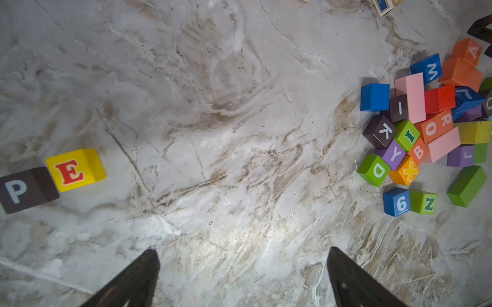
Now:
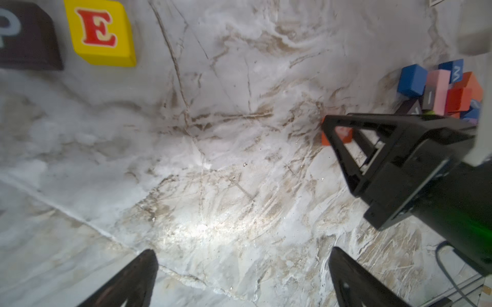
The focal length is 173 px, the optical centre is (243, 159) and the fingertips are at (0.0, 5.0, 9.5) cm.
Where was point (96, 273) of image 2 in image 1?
out of view
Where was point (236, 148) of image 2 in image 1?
[199, 212]
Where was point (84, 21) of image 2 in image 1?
[61, 170]
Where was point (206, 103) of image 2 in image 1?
[166, 185]
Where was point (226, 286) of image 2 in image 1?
out of view
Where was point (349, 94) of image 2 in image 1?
[302, 133]
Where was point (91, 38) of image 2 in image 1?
[67, 180]
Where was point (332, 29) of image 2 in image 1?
[269, 85]
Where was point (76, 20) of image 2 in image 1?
[56, 172]
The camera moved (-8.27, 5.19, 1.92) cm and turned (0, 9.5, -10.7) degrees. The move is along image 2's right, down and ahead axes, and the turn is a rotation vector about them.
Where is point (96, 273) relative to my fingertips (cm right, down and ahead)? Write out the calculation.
Match in image 1: out of view, so can't triangulate
Depth ~ 13.5 cm
Right of the camera ~ -11.5 cm
Down from the camera ~ 8.3 cm
From the fingertips = (right, down, depth) - fingertips = (-11.5, 8.3, 13.5) - (0.0, 5.0, 9.5) = (-11.5, 3.3, 4.0) cm
Between the fingers? no
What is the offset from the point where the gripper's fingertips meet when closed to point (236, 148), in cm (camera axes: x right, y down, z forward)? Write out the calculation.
Match in image 1: (199, 212)
Lens distortion: small
Corrected for the turn = (199, 212) rotated by (0, -9.5, 10.7) degrees = (157, 203)
Shift in x = 157 - 236 = -79 px
Pixels from centre = 157 - 243 = -86 px
Depth = (focal length * move right - pixels from centre * move ahead) / shift = (173 * (-8.27) - (-86) * 1.92) / (-79) = (-1430.71 - (-165.12)) / (-79) = -1265.59 / (-79) = 16.0 cm
Right of the camera = (x - centre x) * depth / focal length = (236 - 243) * 16.0 / 173 = -0.6 cm
Down from the camera = (y - centre y) * depth / focal length = (148 - 159) * 16.0 / 173 = -1.0 cm
From the fingertips = (right, down, depth) - fingertips = (-0.6, -1.0, 16.0) - (0.0, 5.0, 9.5) = (-0.6, -6.0, 6.5) cm
Between the fingers? no
